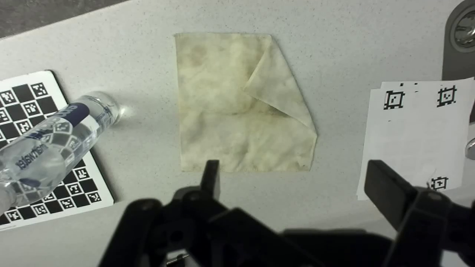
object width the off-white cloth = 245 mm
